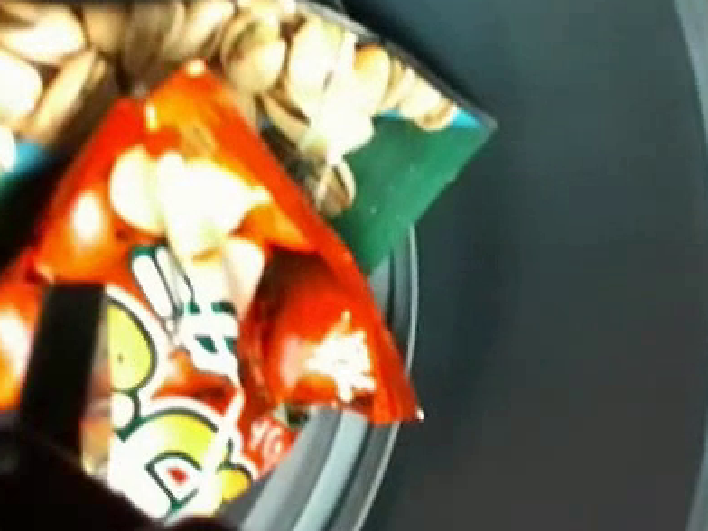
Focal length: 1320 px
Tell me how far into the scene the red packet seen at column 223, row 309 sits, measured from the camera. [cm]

24.6 centimeters

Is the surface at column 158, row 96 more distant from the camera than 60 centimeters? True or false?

false

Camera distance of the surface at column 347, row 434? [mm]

297 millimeters

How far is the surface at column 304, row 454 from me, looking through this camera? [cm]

29.5 centimeters

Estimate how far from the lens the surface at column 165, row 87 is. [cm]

23.8 centimeters

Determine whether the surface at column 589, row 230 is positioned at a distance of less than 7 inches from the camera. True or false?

false

